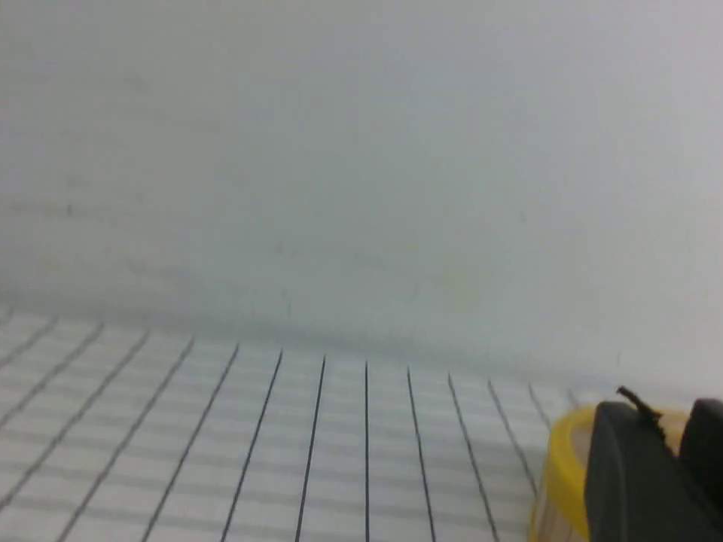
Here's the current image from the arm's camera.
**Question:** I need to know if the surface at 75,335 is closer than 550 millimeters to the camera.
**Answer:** no

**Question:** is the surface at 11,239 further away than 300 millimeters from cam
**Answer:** yes

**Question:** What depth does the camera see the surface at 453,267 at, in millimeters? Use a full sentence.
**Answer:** From where the picture was taken, the surface at 453,267 is about 768 millimeters away.

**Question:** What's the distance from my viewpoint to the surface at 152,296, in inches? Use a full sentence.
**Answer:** The surface at 152,296 appears at a camera distance of 30.1 inches.

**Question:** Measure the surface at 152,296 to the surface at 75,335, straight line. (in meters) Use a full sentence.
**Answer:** Between the surface at 152,296 and the surface at 75,335, the distance is 0.095 meters.

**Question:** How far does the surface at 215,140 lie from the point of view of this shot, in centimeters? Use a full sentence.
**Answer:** The z-distance from the camera to the surface at 215,140 is 71.7 centimeters.

